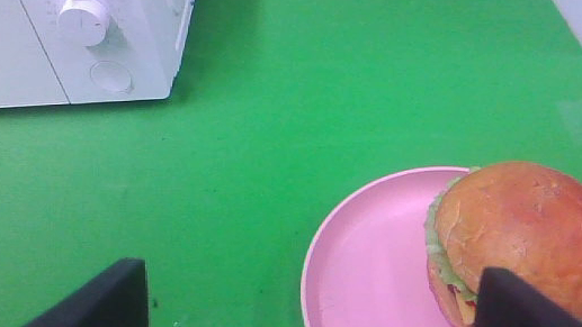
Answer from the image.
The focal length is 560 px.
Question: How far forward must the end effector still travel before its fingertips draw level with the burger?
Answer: 17.4 cm

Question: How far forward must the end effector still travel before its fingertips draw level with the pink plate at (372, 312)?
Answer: 22.0 cm

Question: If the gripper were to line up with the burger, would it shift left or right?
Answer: Right

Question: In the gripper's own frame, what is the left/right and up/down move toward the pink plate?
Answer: 4.2 cm to the right, then 16.6 cm down

